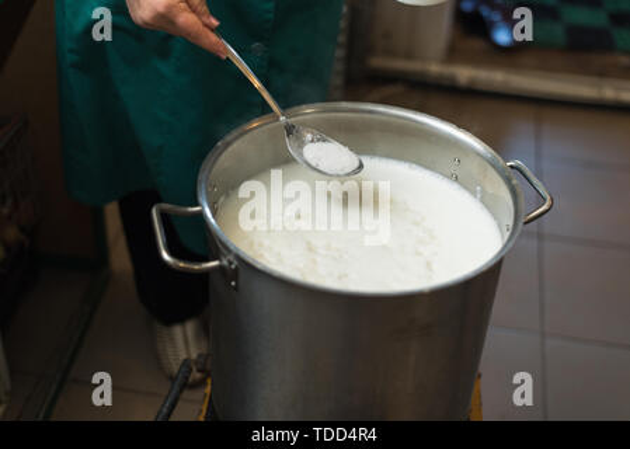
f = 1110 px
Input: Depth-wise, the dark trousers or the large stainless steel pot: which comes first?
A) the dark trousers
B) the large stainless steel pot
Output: B)
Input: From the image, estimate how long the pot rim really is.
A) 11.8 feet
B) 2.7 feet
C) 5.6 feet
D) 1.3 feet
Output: D)
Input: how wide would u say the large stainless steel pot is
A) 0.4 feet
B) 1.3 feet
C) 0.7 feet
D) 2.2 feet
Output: B)
